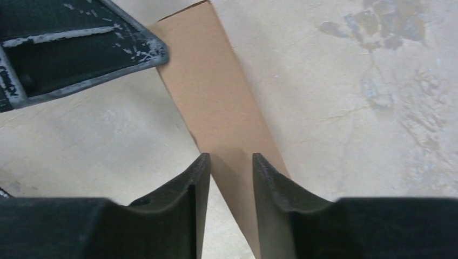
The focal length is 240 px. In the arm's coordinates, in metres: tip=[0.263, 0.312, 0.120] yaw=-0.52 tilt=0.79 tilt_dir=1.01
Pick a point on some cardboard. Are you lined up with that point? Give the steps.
Cardboard: at (202, 75)
Where the gripper would land if lowered straight down: (230, 154)
Offset right in the image ≈ -0.018 m
Offset up in the image ≈ 0.052 m
Image right, in the arm's axes = (cos(yaw), sin(yaw)) = (cos(-0.52), sin(-0.52)) = (0.868, -0.497)
Image up, in the arm's axes = (-sin(yaw), cos(yaw)) = (0.497, 0.868)
Move = offset right * image right + offset up * image up = -0.018 * (0.868, -0.497) + 0.052 * (0.497, 0.868) = (0.010, 0.054) m
Goal = tip + move = (0.263, 0.312) + (0.010, 0.054) = (0.273, 0.366) m
Length of the move = sqrt(0.010^2 + 0.054^2) = 0.055 m
Lined up (within 0.02 m)? 0.055 >= 0.02, so no
